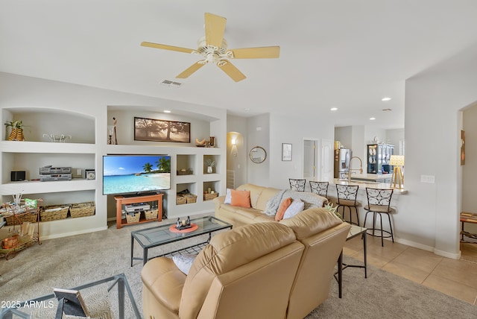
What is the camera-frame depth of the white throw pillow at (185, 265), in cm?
169.6
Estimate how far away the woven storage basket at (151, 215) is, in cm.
474.2
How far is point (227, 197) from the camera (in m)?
4.49
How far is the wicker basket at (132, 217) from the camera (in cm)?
452.7
